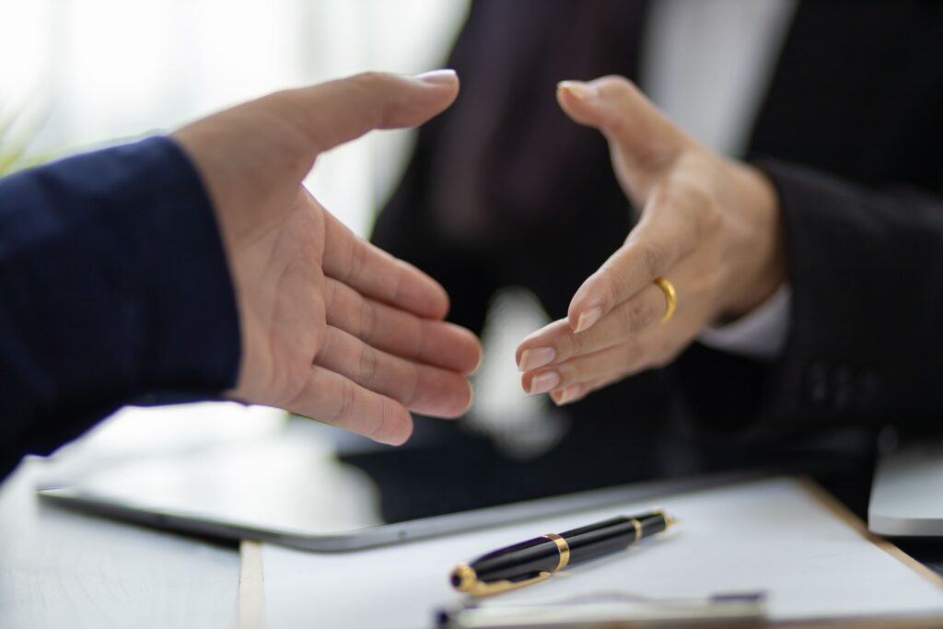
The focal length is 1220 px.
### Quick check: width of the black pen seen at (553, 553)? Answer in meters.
~0.013 meters.

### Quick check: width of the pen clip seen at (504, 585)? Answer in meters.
~0.004 meters.

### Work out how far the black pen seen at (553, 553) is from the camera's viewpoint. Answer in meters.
~0.413 meters.

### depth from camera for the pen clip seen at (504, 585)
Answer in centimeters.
~39.7 centimeters.

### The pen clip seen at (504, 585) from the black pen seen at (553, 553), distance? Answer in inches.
~1.0 inches.

